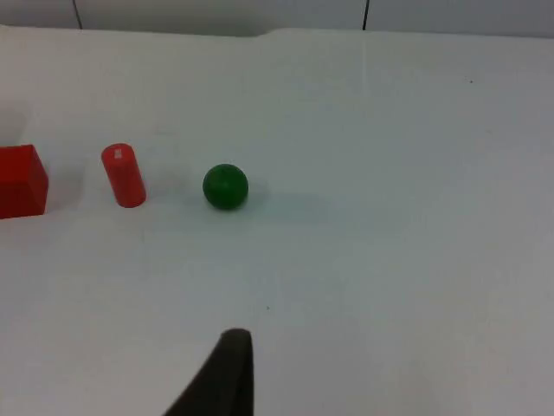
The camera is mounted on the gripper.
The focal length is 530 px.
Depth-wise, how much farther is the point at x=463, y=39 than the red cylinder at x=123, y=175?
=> 25.9 cm
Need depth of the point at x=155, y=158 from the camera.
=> 56.7 cm
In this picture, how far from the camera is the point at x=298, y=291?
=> 45.8 cm
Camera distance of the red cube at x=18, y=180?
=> 47.4 cm
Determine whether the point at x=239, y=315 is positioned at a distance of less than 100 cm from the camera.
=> yes
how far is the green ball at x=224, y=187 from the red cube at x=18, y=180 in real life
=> 18.2 cm
